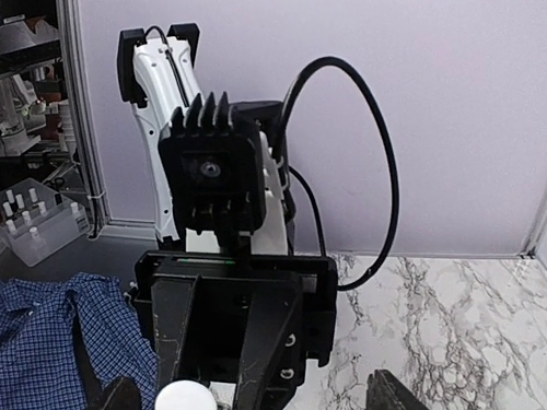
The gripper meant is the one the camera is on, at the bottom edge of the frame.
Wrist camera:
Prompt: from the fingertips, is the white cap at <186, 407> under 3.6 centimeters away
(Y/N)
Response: Y.

